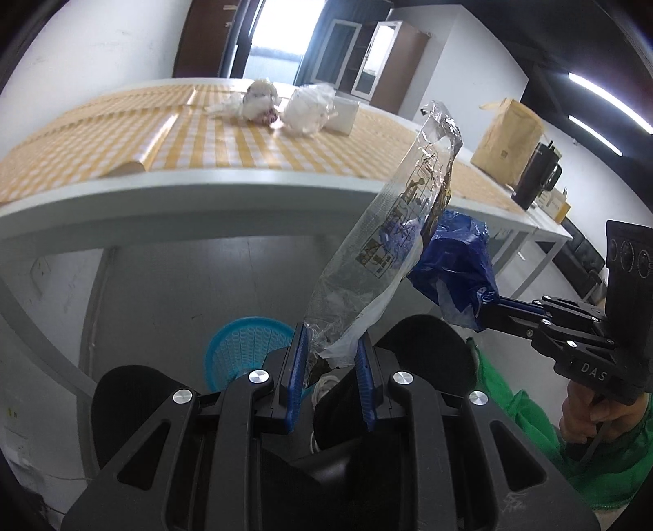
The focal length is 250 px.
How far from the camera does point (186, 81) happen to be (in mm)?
626

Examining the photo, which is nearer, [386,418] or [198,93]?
[386,418]

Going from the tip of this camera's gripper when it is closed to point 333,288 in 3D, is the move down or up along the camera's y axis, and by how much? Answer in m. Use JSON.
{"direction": "up", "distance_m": 0.027}

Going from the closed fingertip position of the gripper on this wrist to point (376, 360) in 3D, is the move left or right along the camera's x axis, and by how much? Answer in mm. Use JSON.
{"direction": "right", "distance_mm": 19}

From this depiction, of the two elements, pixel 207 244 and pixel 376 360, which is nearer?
pixel 376 360

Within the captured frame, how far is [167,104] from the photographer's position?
30.3 centimetres

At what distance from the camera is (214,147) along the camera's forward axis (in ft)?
0.633

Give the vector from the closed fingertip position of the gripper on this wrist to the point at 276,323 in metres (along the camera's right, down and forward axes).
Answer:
(-0.139, 0.100, 0.504)

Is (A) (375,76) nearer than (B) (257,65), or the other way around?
(A) (375,76)

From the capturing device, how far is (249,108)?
255 millimetres

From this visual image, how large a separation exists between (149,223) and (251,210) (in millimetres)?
80

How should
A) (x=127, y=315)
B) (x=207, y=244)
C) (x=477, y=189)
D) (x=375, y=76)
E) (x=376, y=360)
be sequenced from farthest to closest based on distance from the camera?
(x=375, y=76) → (x=207, y=244) → (x=127, y=315) → (x=477, y=189) → (x=376, y=360)

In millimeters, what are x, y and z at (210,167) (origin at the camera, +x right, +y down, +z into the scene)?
(-89, -78, 162)

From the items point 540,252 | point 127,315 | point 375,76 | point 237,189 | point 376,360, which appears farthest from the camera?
point 540,252

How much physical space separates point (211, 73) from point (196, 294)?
2104 millimetres

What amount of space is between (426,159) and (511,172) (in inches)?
35.96

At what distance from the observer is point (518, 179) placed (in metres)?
0.712

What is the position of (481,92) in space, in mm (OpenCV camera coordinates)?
(1847, -2168, 2050)

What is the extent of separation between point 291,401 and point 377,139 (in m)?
0.473

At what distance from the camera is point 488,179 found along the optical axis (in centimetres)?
66.9

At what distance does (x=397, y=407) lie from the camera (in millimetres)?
72

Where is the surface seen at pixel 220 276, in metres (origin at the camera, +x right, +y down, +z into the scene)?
(-0.462, 0.023, 1.001)

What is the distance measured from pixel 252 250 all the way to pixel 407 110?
2337mm

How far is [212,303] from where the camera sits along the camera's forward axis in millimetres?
898

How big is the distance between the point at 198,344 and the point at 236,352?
207 millimetres

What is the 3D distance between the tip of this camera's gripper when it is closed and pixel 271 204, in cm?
10.7

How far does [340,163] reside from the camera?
243mm
